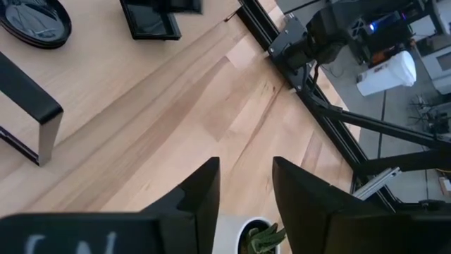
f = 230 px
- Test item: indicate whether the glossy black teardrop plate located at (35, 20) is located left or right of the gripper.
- left
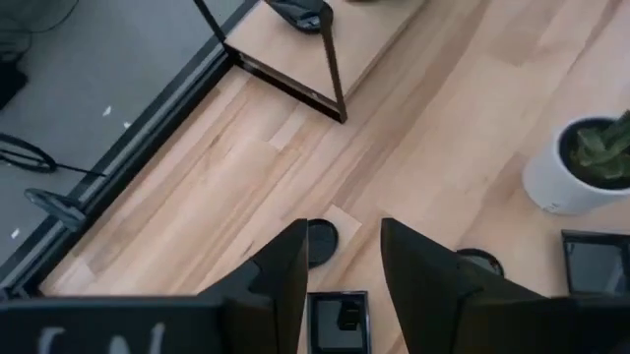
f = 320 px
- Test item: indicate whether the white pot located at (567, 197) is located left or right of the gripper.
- right
